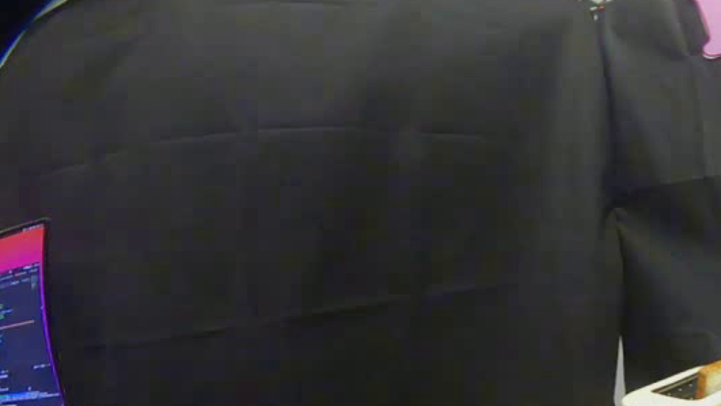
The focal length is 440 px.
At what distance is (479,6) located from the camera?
989mm

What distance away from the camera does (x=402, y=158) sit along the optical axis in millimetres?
850

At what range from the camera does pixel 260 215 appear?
787 millimetres

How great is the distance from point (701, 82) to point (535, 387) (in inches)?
34.18

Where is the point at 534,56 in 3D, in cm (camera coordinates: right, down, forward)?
(36.0, -42.1, 97.3)

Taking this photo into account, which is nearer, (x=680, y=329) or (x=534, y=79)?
(x=680, y=329)

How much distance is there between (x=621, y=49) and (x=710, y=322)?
846mm

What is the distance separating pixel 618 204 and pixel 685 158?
21.1cm

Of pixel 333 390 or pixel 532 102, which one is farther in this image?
pixel 532 102

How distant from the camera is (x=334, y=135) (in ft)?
2.765

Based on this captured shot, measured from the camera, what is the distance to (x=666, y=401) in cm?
34.5

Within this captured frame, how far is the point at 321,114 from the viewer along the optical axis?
0.850m

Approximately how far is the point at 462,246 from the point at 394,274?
0.145 m

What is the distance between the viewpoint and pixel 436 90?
90.0 centimetres

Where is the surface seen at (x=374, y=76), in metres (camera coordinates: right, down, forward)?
(0.002, -0.292, 0.886)

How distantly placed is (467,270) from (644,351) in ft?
1.557

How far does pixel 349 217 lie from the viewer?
0.805 metres

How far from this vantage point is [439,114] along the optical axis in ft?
2.908

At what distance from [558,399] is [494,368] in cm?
17.6

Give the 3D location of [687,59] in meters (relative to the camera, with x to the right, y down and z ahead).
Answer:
(0.679, -0.453, 0.805)

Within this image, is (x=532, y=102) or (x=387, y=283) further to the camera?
(x=532, y=102)
